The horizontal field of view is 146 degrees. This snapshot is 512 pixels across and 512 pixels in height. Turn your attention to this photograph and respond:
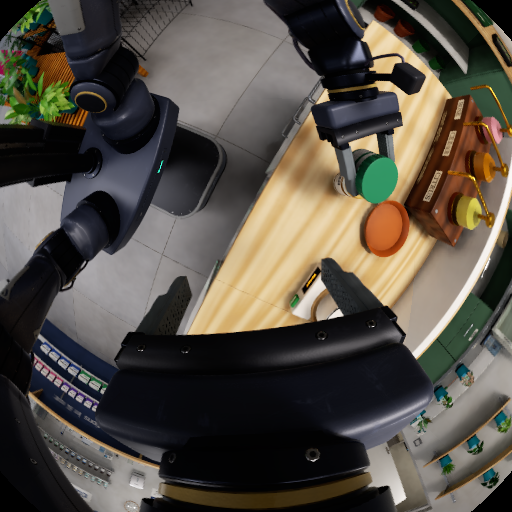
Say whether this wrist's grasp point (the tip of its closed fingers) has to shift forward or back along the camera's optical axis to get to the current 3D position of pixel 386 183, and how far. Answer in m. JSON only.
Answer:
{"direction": "forward", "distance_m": 0.062}

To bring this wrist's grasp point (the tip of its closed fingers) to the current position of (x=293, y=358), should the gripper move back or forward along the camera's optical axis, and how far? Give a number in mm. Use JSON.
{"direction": "back", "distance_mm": 104}

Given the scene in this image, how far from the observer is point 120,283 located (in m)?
1.45

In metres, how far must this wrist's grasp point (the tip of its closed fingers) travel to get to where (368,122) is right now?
0.21

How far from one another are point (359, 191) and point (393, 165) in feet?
0.21

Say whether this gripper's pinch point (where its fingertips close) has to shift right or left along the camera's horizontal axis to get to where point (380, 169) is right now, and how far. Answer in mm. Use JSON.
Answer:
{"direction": "right", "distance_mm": 162}

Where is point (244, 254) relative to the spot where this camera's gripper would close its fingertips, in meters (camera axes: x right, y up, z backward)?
(-0.024, 0.022, -0.275)

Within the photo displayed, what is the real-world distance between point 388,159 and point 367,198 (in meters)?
0.06

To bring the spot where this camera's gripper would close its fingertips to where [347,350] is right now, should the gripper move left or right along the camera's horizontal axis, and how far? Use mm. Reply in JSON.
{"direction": "right", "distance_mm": 32}

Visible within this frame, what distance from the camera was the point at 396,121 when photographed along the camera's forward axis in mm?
169

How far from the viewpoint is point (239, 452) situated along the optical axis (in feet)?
0.09

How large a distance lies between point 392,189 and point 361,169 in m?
0.07

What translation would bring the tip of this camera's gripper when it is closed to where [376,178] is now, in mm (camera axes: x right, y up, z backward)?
(159, 120, -55)

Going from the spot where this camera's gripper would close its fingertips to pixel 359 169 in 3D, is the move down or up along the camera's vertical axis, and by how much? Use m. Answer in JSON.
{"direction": "up", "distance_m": 0.130}

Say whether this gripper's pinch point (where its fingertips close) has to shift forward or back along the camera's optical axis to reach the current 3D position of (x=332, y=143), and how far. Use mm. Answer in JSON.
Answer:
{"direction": "forward", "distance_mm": 52}

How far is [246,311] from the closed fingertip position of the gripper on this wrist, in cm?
35.5

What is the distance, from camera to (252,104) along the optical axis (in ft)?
3.31

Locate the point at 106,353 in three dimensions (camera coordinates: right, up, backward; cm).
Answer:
(-187.1, -122.1, -182.6)

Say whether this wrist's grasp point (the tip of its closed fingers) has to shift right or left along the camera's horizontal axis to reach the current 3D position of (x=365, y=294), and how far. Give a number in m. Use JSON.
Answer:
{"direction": "right", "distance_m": 0.064}

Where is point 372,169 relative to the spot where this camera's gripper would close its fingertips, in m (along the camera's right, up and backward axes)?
(0.148, 0.127, -0.046)
